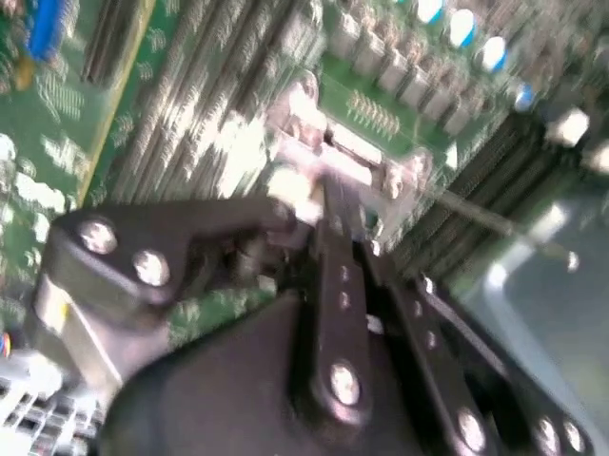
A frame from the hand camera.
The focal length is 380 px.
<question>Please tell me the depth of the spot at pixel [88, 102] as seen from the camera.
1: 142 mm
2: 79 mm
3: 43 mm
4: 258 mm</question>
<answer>1: 142 mm</answer>
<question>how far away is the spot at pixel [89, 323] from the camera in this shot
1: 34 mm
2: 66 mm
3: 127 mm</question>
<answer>2: 66 mm</answer>
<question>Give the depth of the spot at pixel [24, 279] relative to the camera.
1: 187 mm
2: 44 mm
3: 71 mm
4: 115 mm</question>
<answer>1: 187 mm</answer>
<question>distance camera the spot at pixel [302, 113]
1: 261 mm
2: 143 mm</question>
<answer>2: 143 mm</answer>
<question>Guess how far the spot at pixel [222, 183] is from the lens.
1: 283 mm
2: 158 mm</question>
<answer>2: 158 mm</answer>
